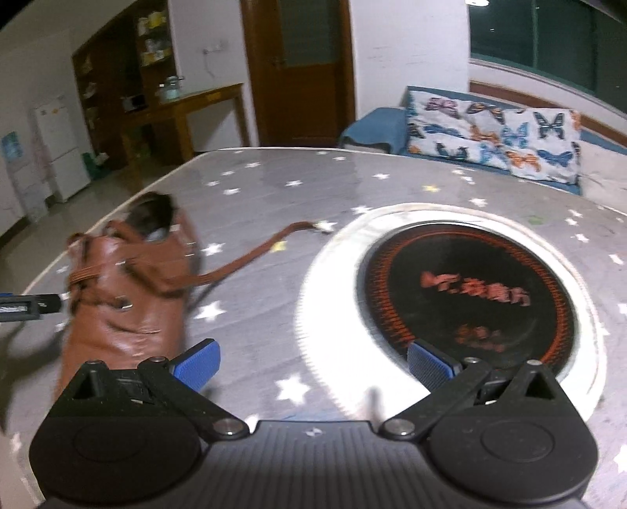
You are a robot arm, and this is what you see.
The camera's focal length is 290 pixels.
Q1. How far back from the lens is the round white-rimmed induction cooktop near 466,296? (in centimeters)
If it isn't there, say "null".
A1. 23.3 cm.

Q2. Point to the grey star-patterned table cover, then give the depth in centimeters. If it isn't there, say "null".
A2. 274,188, 42.0 cm

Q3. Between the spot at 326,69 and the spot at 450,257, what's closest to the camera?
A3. The spot at 450,257.

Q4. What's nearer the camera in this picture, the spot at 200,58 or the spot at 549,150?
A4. The spot at 549,150.

